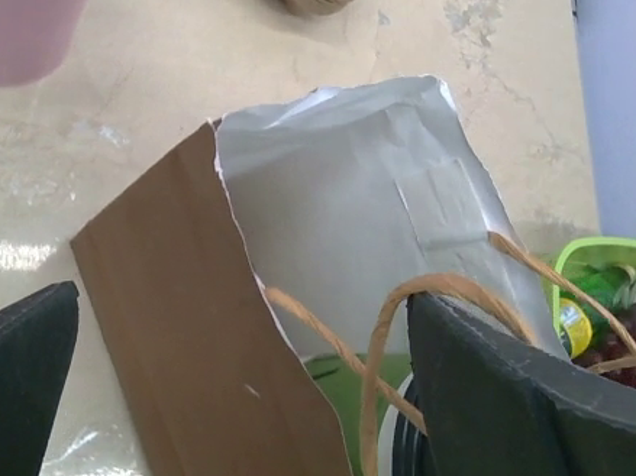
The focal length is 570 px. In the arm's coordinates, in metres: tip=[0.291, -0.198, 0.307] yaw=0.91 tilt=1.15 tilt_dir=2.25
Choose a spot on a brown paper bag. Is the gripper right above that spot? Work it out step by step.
Brown paper bag: pixel (183, 334)
Going straight down, the gripper lands at: (70, 331)
Error right in the picture ≈ 0.035 m
Error up in the picture ≈ -0.004 m
Picture right, in the arm's axes = (cos(yaw), sin(yaw)) = (cos(0.91), sin(0.91)) = (0.614, 0.790)
Picture up, in the arm's axes = (-sin(yaw), cos(yaw)) = (-0.790, 0.614)
Move = error right × picture right + error up × picture up = 0.035 × (0.614, 0.790) + (-0.004) × (-0.790, 0.614) = (0.025, 0.025) m
Target = tip + move = (0.291, -0.198) + (0.025, 0.025) = (0.316, -0.173) m
Length of the move = √(0.025² + 0.025²) = 0.035 m
Lined up (within 0.02 m)? 0.035 ≥ 0.02, so no
